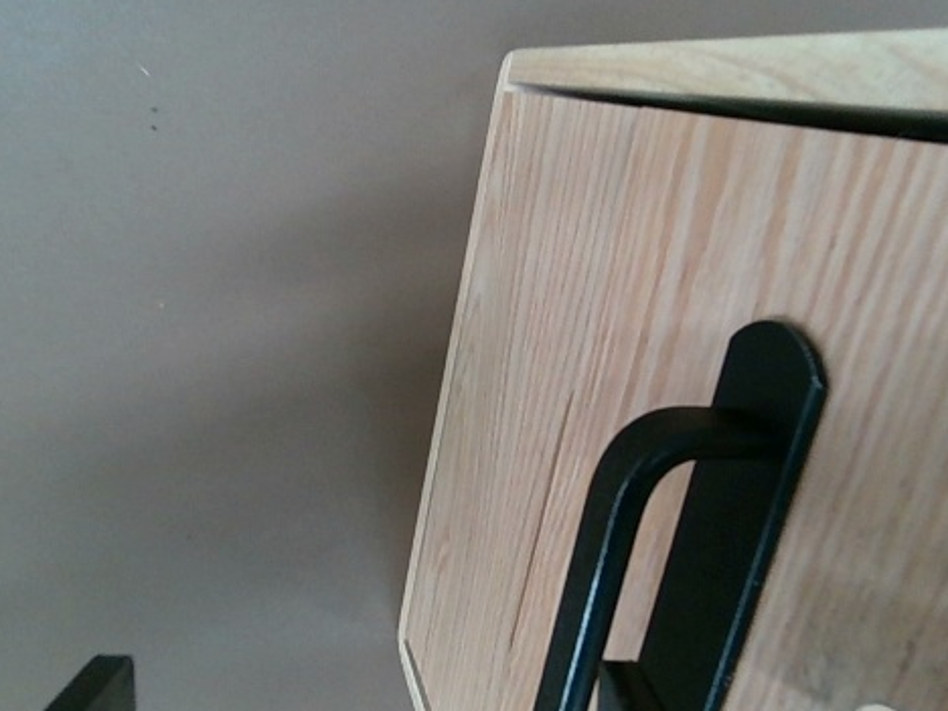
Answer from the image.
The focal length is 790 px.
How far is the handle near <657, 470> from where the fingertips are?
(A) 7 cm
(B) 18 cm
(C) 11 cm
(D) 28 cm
A

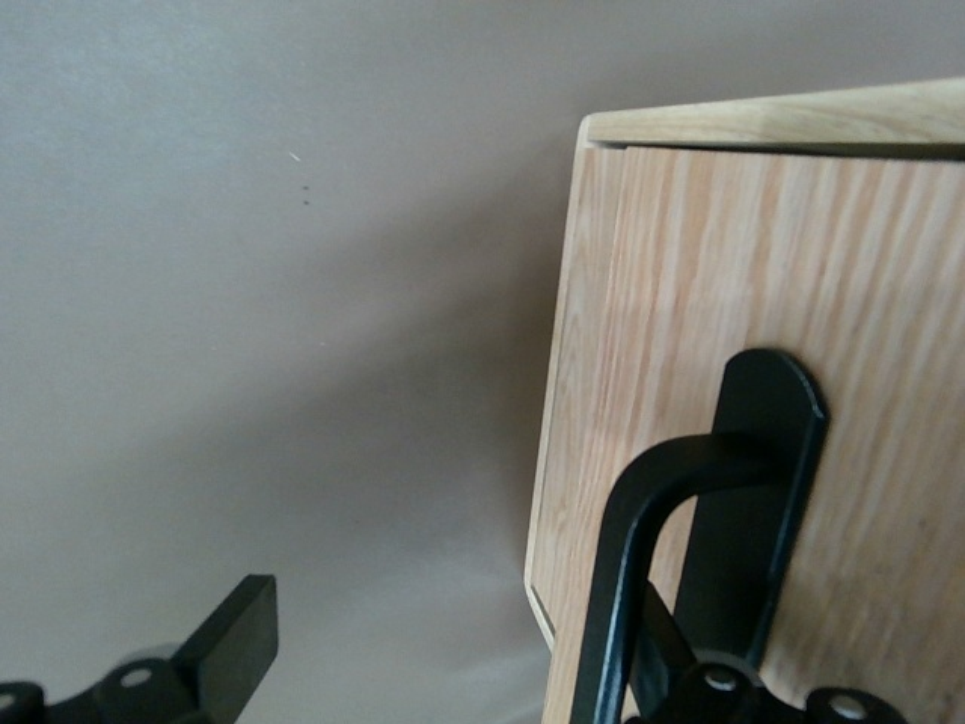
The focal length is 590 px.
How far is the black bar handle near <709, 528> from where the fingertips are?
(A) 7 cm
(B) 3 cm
A

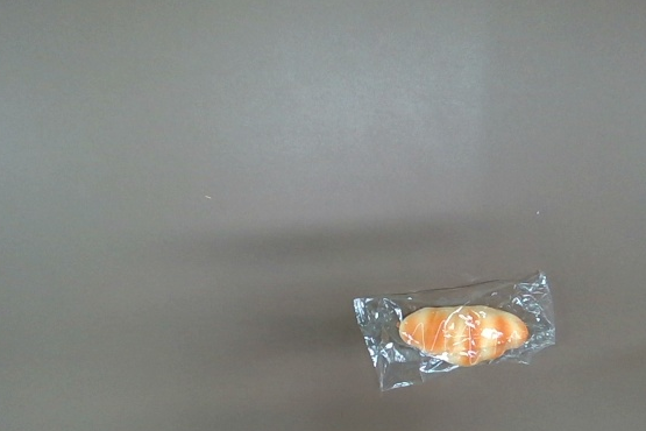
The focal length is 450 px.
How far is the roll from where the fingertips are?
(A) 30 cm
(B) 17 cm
A

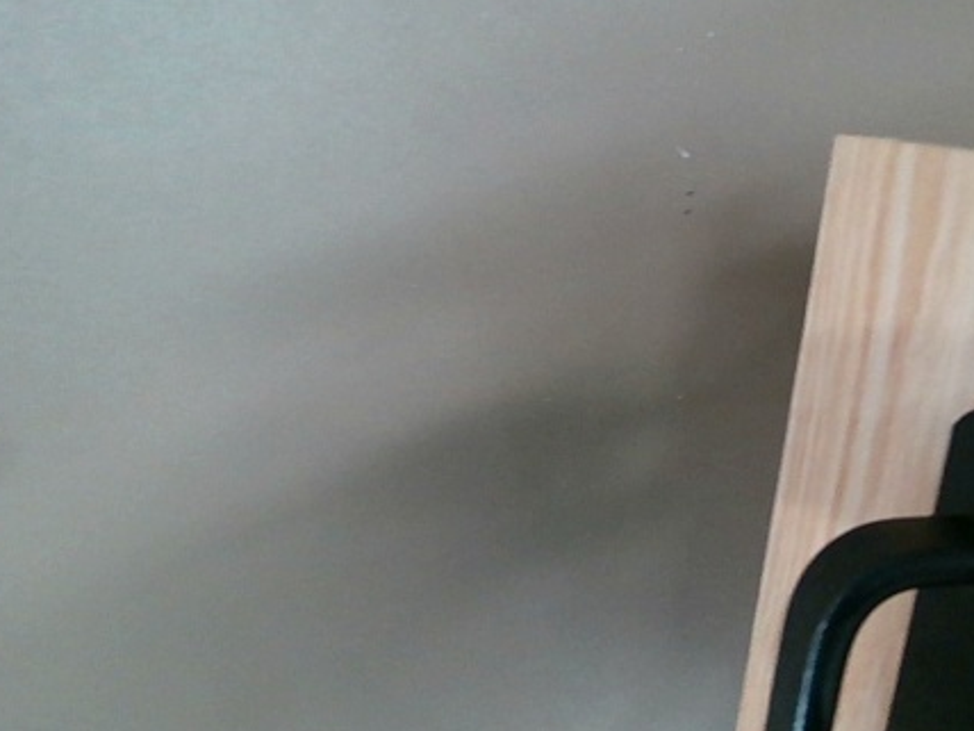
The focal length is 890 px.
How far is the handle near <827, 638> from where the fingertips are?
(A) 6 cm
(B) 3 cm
A

